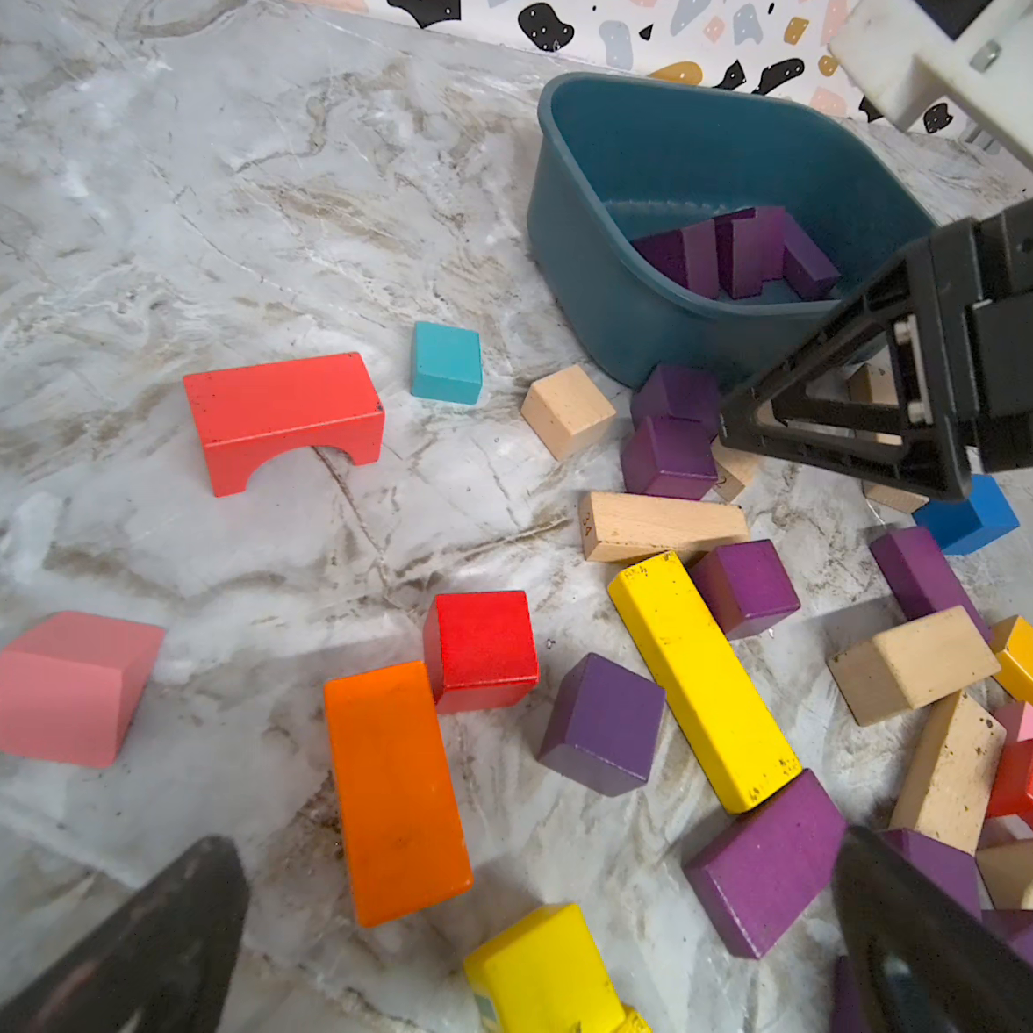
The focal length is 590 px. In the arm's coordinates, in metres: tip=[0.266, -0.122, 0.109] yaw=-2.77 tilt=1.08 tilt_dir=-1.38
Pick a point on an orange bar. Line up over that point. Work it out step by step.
Orange bar: pixel (397, 792)
Where the gripper would land: (460, 882)
Gap right in the picture ≈ -0.018 m
Gap up in the picture ≈ 0.020 m
Picture right, in the arm's axes = (cos(yaw), sin(yaw)) = (cos(-2.77), sin(-2.77)) = (-0.932, -0.363)
Picture up, in the arm's axes = (-sin(yaw), cos(yaw)) = (0.363, -0.932)
Move = gap right * picture right + gap up * picture up = -0.018 * (-0.932, -0.363) + 0.020 * (0.363, -0.932) = (0.024, -0.012) m
Target = tip + move = (0.266, -0.122) + (0.024, -0.012) = (0.290, -0.134) m
Distance to move = sqrt(0.024^2 + (-0.012)^2) = 0.027 m
Lined up already (within 0.02 m)? 0.027 >= 0.02, so no
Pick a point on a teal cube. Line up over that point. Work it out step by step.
Teal cube: pixel (447, 362)
Where the gripper would land: (460, 882)
Gap right in the picture ≈ -0.018 m
Gap up in the picture ≈ 0.175 m
Picture right, in the arm's axes = (cos(yaw), sin(yaw)) = (cos(-2.77), sin(-2.77)) = (-0.932, -0.363)
Picture up, in the arm's axes = (-sin(yaw), cos(yaw)) = (0.363, -0.932)
Move = gap right * picture right + gap up * picture up = -0.018 * (-0.932, -0.363) + 0.175 * (0.363, -0.932) = (0.080, -0.157) m
Target = tip + move = (0.266, -0.122) + (0.080, -0.157) = (0.346, -0.279) m
Distance to move = sqrt(0.080^2 + (-0.157)^2) = 0.176 m
Lined up already (within 0.02 m)? 0.176 >= 0.02, so no
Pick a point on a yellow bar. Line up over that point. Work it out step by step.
Yellow bar: pixel (701, 682)
Where the gripper would land: (460, 882)
Gap right in the picture ≈ 0.086 m
Gap up in the picture ≈ 0.061 m
Picture right, in the arm's axes = (cos(yaw), sin(yaw)) = (cos(-2.77), sin(-2.77)) = (-0.932, -0.363)
Picture up, in the arm's axes = (-sin(yaw), cos(yaw)) = (0.363, -0.932)
Move = gap right * picture right + gap up * picture up = 0.086 * (-0.932, -0.363) + 0.061 * (0.363, -0.932) = (-0.058, -0.088) m
Target = tip + move = (0.266, -0.122) + (-0.058, -0.088) = (0.208, -0.210) m
Distance to move = sqrt((-0.058)^2 + (-0.088)^2) = 0.105 m
Lined up already (within 0.02 m)? 0.105 >= 0.02, so no
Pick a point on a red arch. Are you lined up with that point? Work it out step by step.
Red arch: pixel (281, 419)
Where the gripper would land: (460, 882)
Gap right in the picture ≈ -0.069 m
Gap up in the picture ≈ 0.123 m
Picture right, in the arm's axes = (cos(yaw), sin(yaw)) = (cos(-2.77), sin(-2.77)) = (-0.932, -0.363)
Picture up, in the arm's axes = (-sin(yaw), cos(yaw)) = (0.363, -0.932)
Move = gap right * picture right + gap up * picture up = -0.069 * (-0.932, -0.363) + 0.123 * (0.363, -0.932) = (0.109, -0.090) m
Target = tip + move = (0.266, -0.122) + (0.109, -0.090) = (0.375, -0.212) m
Distance to move = sqrt(0.109^2 + (-0.090)^2) = 0.141 m
Lined up (within 0.02 m)? 0.141 >= 0.02, so no
